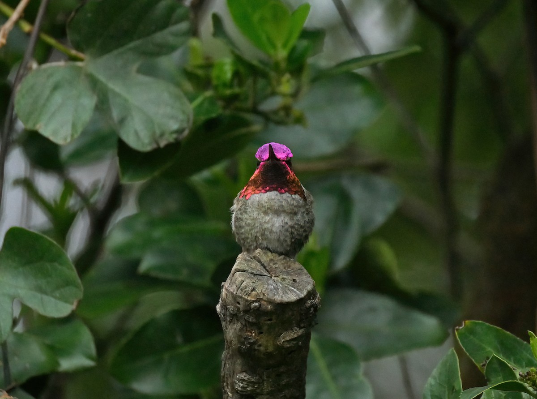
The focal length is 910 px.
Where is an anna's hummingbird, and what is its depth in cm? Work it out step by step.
Position in the image: (273, 206)
Edge pixels: (271, 251), (274, 142)
Size in pixels = √((274 - 271)² + (251 - 142)²) = 109 px
Real size ≈ 5.2 cm
Distance from the camera = focal length × real size / size in pixels = 910 × 5.2 / 109 = 43.4 cm
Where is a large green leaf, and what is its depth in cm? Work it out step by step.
Position in the image: (376, 324)
Edge pixels: (319, 311), (445, 338)
Size in pixels = √((445 - 319)² + (338 - 311)²) = 129 px
Real size ≈ 8.9 cm
Distance from the camera = focal length × real size / size in pixels = 910 × 8.9 / 129 = 62.8 cm
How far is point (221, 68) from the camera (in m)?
0.55
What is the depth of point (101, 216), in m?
0.77
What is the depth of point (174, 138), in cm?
49.9
